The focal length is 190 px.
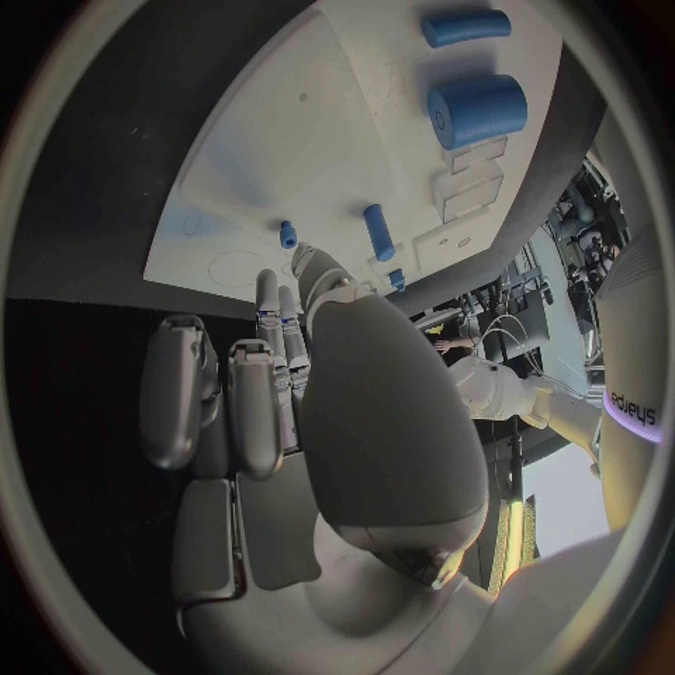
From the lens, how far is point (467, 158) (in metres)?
0.099

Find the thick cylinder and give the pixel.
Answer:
(477, 107)

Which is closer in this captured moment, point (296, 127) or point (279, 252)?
point (296, 127)

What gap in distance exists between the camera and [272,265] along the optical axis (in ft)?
0.656

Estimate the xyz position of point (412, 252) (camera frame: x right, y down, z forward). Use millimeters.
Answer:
(114, -96, 245)

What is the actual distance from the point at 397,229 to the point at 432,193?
5.3cm

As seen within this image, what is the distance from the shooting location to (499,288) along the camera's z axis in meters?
0.618

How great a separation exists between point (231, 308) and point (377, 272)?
0.232 meters

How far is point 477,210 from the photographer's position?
176 millimetres

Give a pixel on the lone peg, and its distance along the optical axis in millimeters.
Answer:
[378, 232], 138 millimeters

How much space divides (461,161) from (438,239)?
0.123 m

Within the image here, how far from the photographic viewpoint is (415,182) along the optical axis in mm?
133

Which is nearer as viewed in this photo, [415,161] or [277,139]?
[277,139]

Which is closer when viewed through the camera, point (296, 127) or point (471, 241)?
point (296, 127)

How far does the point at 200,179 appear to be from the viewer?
3.15 inches

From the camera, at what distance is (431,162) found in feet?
0.380

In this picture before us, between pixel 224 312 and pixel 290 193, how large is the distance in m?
0.226

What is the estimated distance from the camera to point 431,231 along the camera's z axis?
20.9cm

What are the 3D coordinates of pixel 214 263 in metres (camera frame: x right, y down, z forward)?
(-0.122, -0.061, 0.168)
